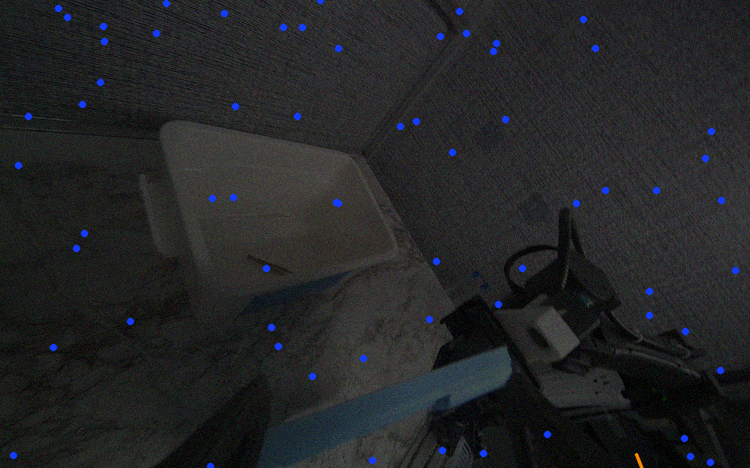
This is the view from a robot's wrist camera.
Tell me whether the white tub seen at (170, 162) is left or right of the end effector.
left

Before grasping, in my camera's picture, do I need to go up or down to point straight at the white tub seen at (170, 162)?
up

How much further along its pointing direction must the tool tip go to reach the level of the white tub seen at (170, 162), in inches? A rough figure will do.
10 inches

